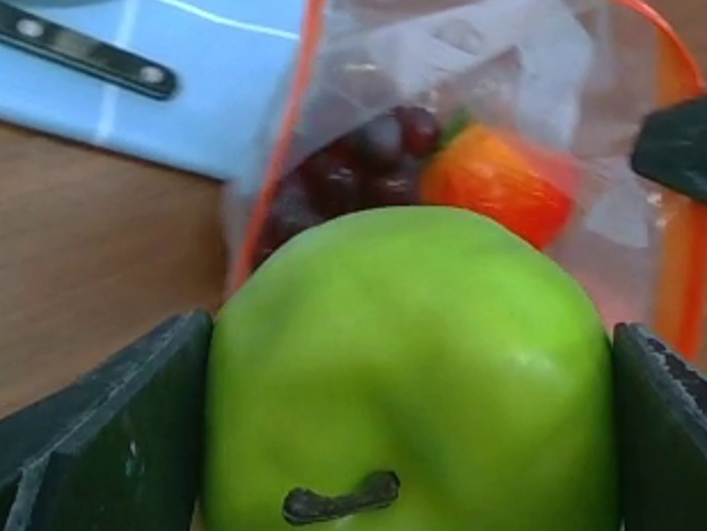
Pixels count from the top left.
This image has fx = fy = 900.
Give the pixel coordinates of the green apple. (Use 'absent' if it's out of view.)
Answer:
(410, 442)
